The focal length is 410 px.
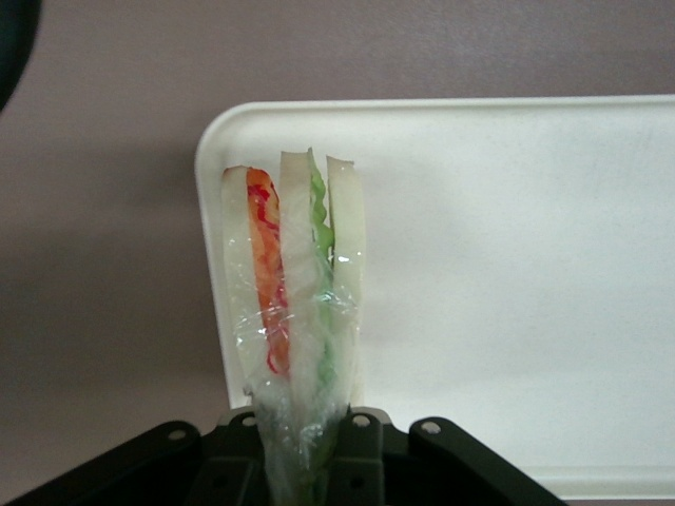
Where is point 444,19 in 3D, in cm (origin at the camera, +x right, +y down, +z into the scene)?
(4.9, -11.3, 19.2)

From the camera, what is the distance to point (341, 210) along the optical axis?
0.146 metres

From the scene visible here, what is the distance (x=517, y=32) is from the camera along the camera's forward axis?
0.194m

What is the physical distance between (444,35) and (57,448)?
36.3 cm

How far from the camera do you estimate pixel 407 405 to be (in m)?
0.271

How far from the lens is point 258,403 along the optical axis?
12.5cm

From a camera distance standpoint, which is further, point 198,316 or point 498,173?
point 198,316

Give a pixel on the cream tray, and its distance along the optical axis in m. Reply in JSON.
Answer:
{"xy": [505, 294], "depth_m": 0.242}

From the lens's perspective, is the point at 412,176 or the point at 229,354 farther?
the point at 229,354

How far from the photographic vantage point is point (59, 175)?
0.726 ft

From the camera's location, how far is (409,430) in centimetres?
11.5

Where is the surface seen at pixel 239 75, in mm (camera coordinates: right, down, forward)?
(-50, -91, 203)

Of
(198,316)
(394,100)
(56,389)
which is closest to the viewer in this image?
(394,100)

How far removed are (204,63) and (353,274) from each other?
5.48 inches

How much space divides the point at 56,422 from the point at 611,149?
38.6 centimetres

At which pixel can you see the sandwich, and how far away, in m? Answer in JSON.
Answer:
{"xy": [295, 286], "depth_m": 0.132}

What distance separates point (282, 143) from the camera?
0.694ft

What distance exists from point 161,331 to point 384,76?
0.650 feet

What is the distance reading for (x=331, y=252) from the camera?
13.8 centimetres
